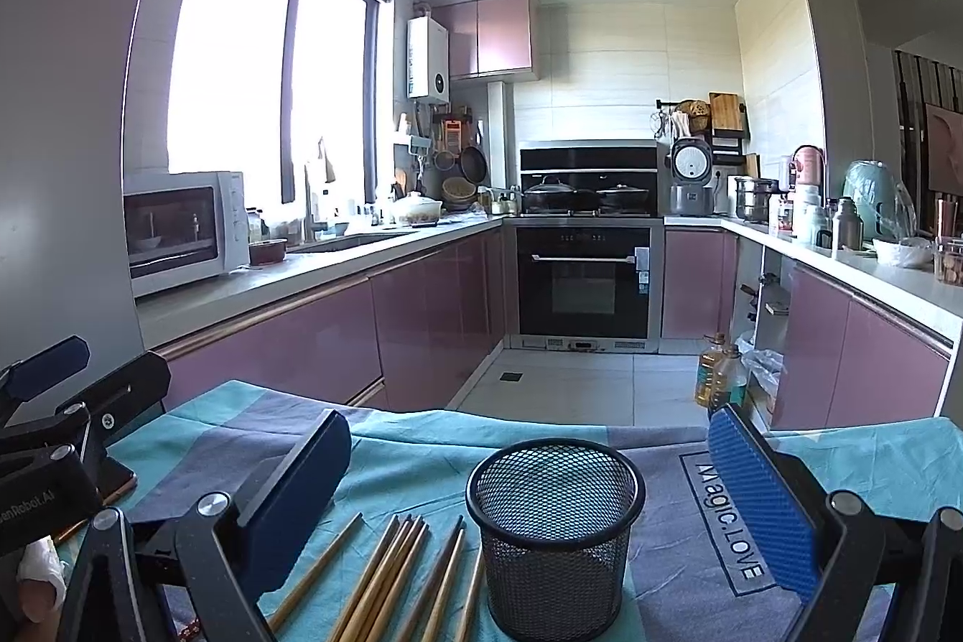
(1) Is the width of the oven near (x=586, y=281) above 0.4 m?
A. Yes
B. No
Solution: A
